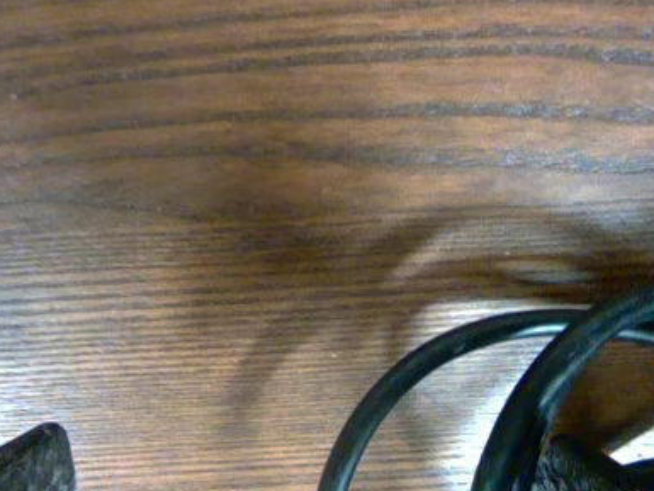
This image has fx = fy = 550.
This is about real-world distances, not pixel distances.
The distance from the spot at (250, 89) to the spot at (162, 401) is 7.0 centimetres.
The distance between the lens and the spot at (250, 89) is 10.8 centimetres.
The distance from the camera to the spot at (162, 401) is 12.1 centimetres.
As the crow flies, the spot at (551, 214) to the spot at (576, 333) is 2.8 centimetres.
